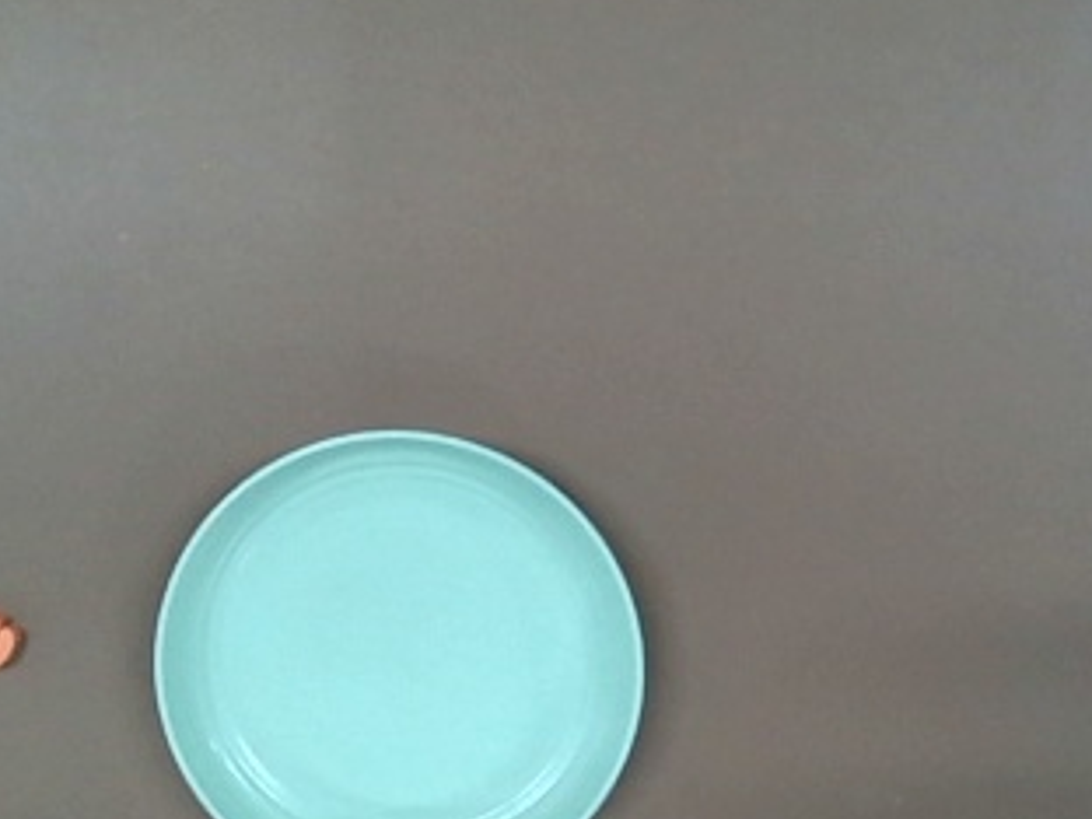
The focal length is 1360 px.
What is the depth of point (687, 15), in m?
0.530
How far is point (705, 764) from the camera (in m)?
0.586
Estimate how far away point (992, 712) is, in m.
0.581
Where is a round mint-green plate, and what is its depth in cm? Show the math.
Location: (397, 659)
Edge pixels: (155, 666), (642, 666)
Apparent size = 642 - 155 = 487 px
True size: about 19.9 cm
Distance = focal length * true size / apparent size = 1360 * 19.9 / 487 = 55.6 cm
